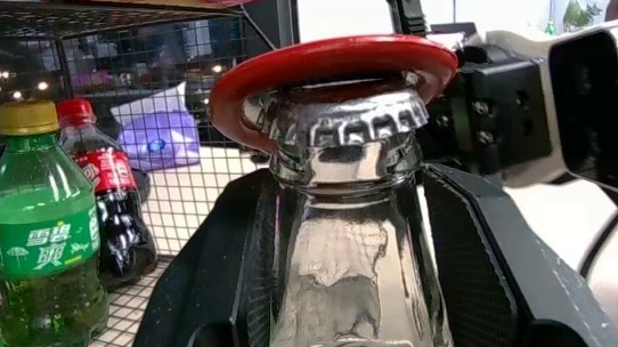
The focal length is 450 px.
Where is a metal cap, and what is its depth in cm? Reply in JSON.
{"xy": [326, 118], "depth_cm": 7.5}
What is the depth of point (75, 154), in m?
0.345
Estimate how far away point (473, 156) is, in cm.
15.0
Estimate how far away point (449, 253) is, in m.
0.085
